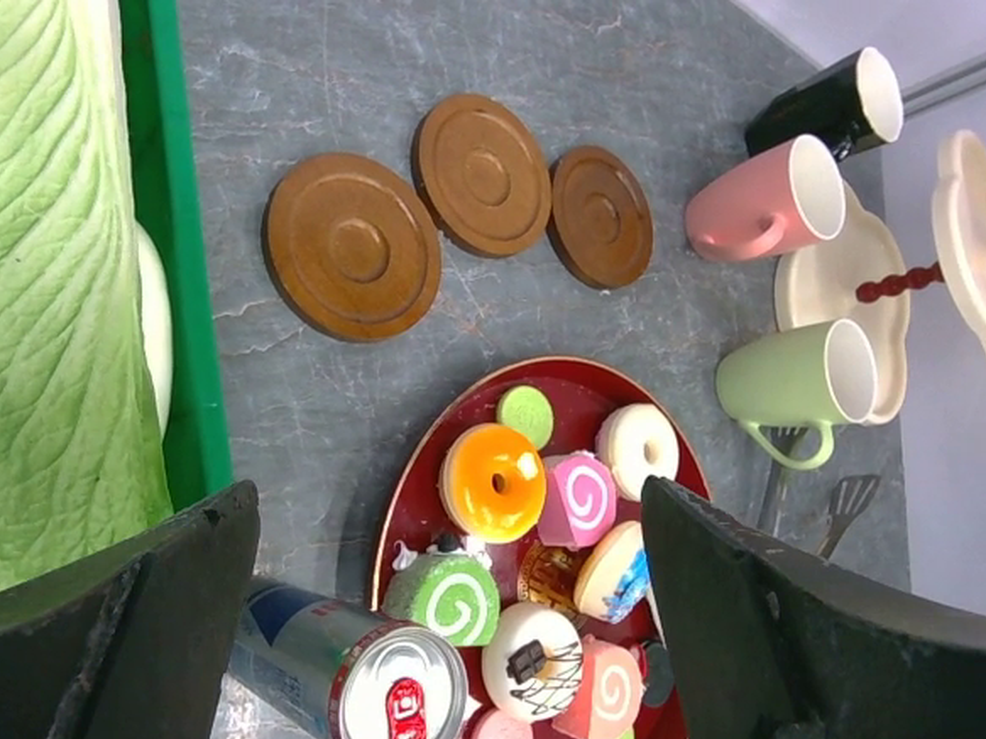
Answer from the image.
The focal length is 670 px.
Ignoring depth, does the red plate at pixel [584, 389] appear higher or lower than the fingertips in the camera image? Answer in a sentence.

In the camera image, the red plate at pixel [584, 389] appears higher than the fingertips.

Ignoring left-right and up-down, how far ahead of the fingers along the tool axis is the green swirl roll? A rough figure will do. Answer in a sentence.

Ignoring sideways offset, the green swirl roll is ahead of the fingertips along the gripper's axis by 0.07 metres.

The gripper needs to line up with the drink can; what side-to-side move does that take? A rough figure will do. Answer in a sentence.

The lateral move that lines the hand up with the drink can is 0.03 metres left.

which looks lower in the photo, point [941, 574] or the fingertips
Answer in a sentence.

Point [941, 574] is lower in the photo.

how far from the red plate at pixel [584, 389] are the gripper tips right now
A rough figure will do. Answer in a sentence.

The distance separating the red plate from the fingertips is 0.34 metres.

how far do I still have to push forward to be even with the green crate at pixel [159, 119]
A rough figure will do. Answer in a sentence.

The gripper's remaining advance to be level with the green crate is 0.19 metres.

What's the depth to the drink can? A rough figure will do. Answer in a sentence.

The camera is separated from the drink can by 0.22 metres.

